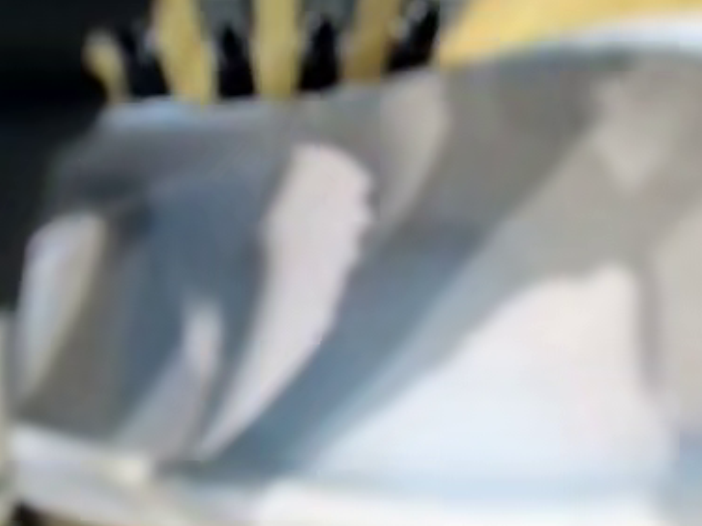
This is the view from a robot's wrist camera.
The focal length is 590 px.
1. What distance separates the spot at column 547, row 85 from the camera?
122 millimetres
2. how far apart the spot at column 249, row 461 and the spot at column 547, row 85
97 millimetres
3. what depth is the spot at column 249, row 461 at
122 millimetres
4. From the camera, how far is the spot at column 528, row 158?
123 millimetres
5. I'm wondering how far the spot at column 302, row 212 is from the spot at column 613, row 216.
64 millimetres
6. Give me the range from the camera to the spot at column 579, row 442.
107 millimetres
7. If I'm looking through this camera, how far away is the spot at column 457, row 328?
121 millimetres
